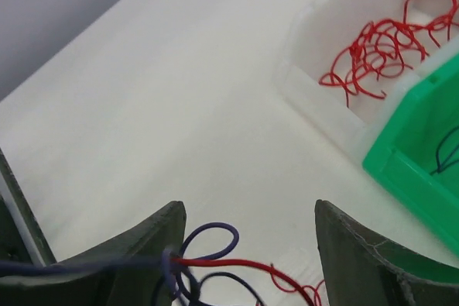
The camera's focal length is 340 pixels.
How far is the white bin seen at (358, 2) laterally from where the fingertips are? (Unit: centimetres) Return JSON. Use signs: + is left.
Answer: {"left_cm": -9.6}
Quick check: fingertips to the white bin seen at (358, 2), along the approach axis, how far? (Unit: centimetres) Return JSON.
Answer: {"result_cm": 21.7}
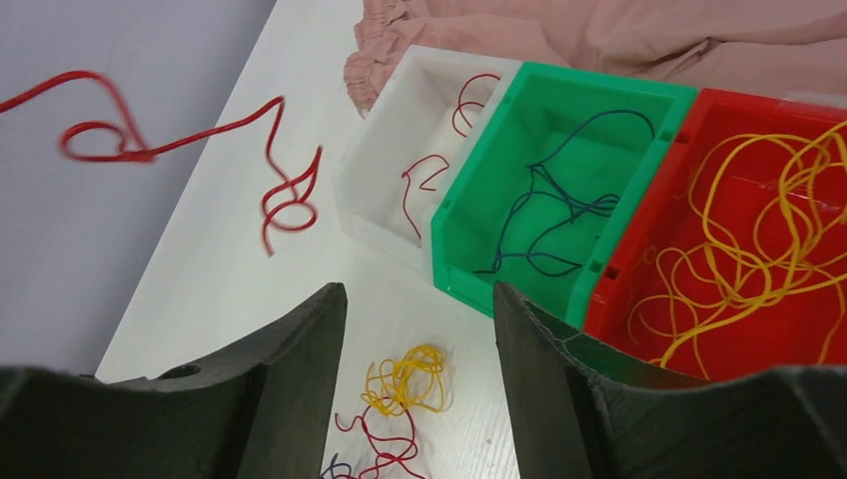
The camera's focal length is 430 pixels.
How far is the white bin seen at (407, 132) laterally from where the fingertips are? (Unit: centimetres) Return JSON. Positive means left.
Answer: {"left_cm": 1.3}
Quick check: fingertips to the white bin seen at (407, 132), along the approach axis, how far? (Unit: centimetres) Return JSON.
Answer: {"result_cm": 26.6}
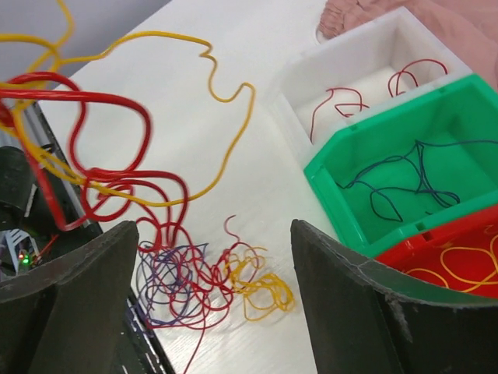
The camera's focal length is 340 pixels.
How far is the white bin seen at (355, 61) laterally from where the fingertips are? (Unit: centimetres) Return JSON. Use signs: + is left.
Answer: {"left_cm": -17.7}
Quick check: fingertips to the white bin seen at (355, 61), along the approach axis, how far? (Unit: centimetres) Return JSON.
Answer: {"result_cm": 30.6}
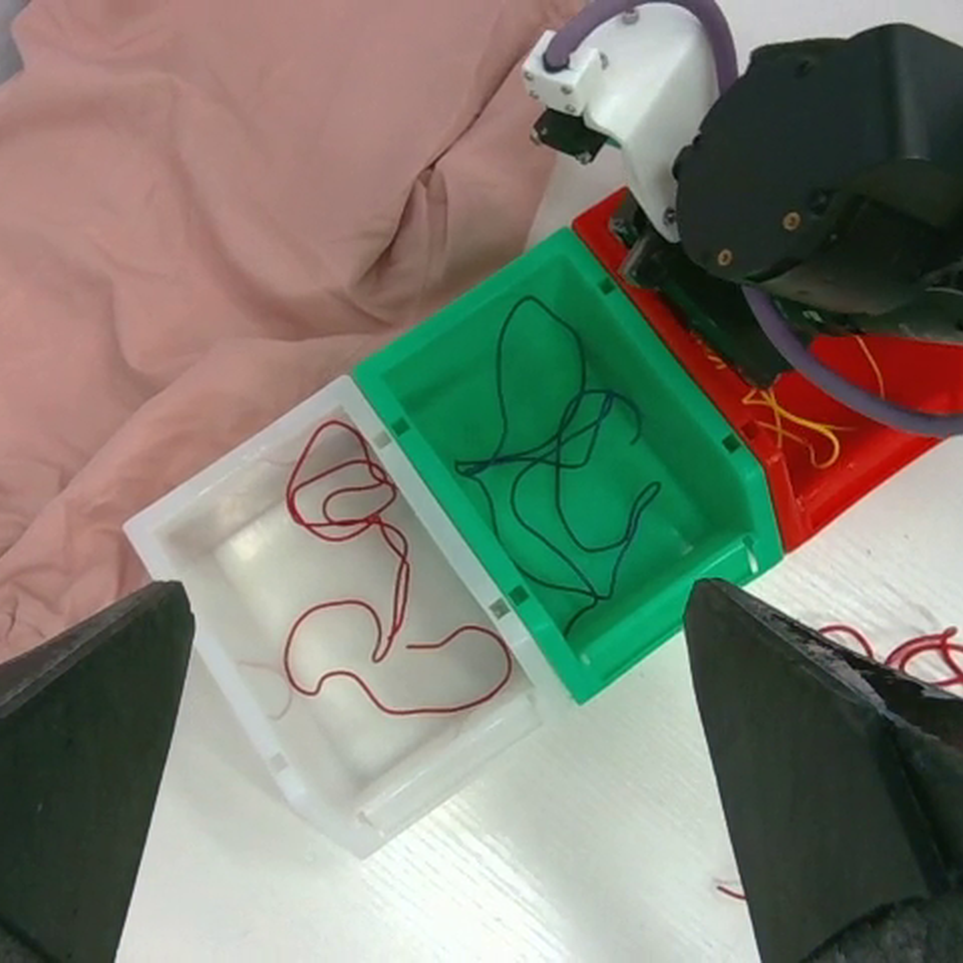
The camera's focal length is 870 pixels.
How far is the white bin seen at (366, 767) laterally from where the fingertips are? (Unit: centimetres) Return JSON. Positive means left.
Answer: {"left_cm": 3.7}
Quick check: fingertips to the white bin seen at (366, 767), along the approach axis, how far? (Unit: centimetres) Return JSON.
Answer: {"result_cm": 8.3}
